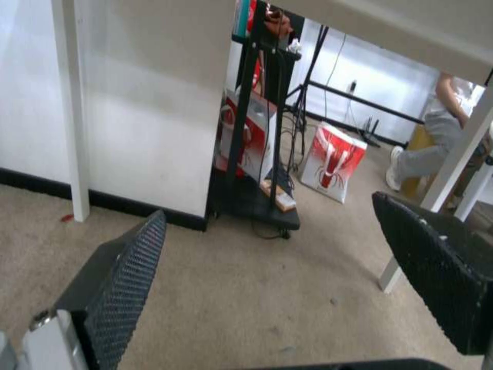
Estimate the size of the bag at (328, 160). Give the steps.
Real span ≈ 26.1 cm
Endpoints: (309, 152), (353, 171)
Span in the image = √((353 − 309)² + (171 − 152)²) = 48 px
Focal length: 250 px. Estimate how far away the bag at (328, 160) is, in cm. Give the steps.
Depth = focal length × real span ÷ span in the image = 250 × 26.1 ÷ 48 = 135.9 cm
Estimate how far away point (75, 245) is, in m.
0.764
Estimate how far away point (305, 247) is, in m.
1.079
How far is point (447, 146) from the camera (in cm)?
161.5
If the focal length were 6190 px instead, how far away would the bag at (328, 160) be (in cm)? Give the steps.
Depth = focal length × real span ÷ span in the image = 6190 × 26.1 ÷ 48 = 3365.8 cm
